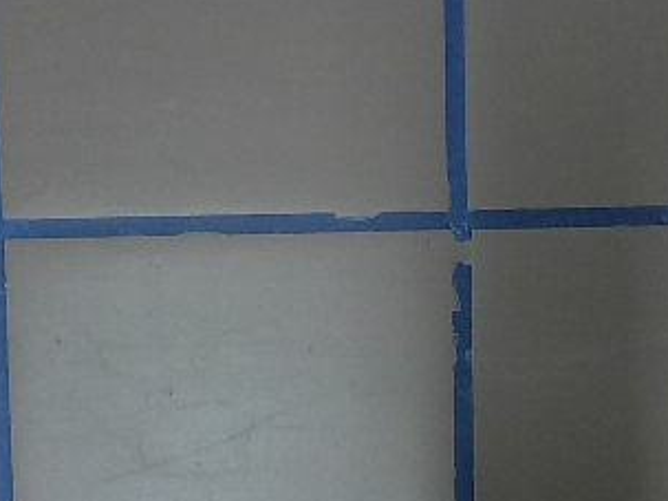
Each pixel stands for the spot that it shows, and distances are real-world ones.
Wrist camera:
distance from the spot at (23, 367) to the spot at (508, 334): 25.3 centimetres.
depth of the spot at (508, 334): 52.5 centimetres.
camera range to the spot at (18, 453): 53.4 centimetres.
